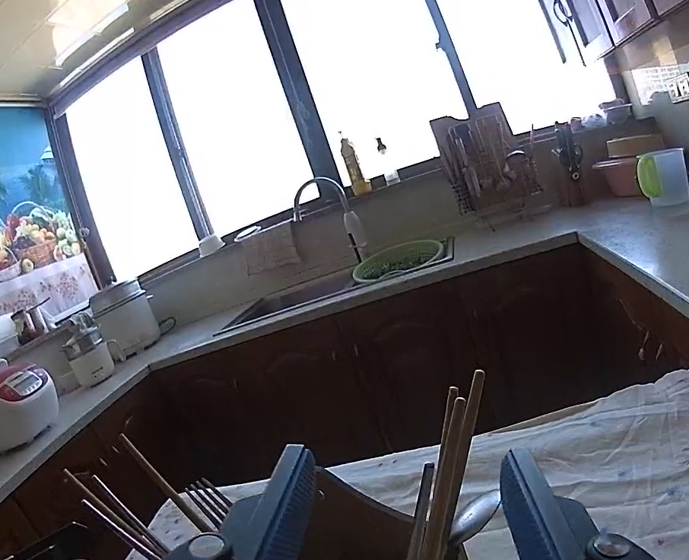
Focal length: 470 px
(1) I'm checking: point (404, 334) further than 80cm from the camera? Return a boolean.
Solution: True
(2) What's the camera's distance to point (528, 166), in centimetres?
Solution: Depth: 143.1cm.
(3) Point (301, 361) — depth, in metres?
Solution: The depth is 1.383m.
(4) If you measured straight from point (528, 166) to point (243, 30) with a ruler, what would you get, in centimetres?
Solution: 142.0cm or so.
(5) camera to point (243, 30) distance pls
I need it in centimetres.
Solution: 192.8cm from the camera.
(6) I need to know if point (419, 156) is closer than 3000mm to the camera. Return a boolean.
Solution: True
